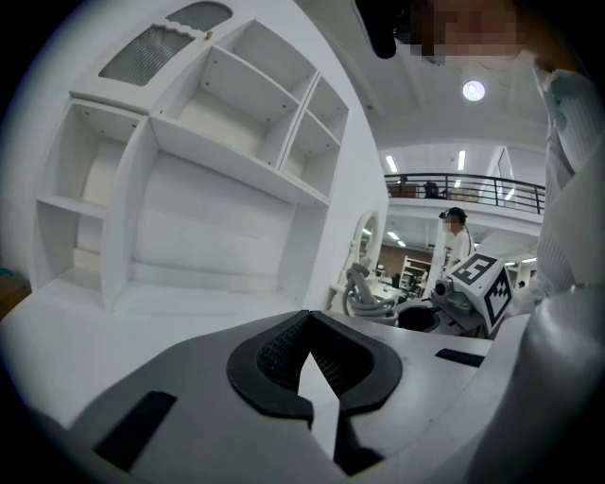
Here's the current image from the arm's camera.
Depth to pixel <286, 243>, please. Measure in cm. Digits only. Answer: 77.9
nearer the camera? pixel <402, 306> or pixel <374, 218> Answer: pixel <402, 306>
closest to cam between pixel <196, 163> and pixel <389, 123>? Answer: pixel <196, 163>
